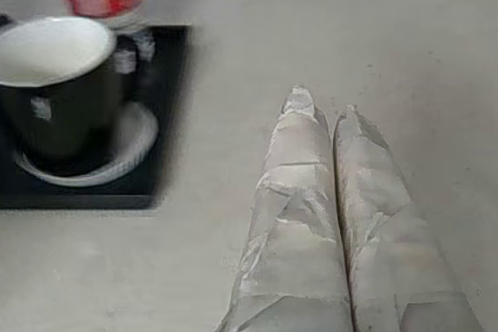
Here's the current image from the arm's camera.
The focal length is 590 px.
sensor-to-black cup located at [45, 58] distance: 0.422m.
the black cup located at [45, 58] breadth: 0.087m.
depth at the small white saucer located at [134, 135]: 0.467m.
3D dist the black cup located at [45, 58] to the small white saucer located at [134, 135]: 0.088m.
